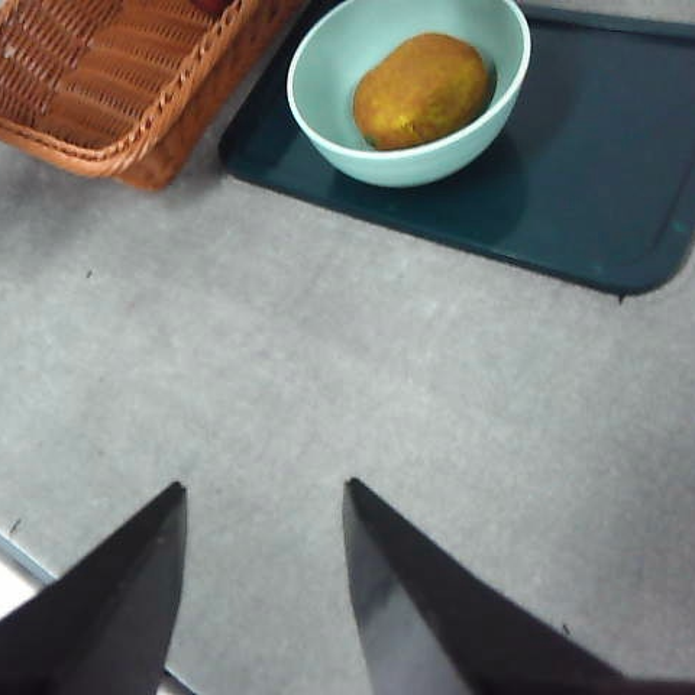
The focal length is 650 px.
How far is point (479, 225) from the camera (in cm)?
34.3
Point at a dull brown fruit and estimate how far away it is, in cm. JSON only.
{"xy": [429, 87], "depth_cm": 33.4}
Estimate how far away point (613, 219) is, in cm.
32.1
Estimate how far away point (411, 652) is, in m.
0.082
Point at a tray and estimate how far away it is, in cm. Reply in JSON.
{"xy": [590, 194], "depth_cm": 33.0}
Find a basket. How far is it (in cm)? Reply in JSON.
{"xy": [107, 87], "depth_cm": 47.8}
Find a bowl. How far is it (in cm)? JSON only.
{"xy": [361, 29], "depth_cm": 37.1}
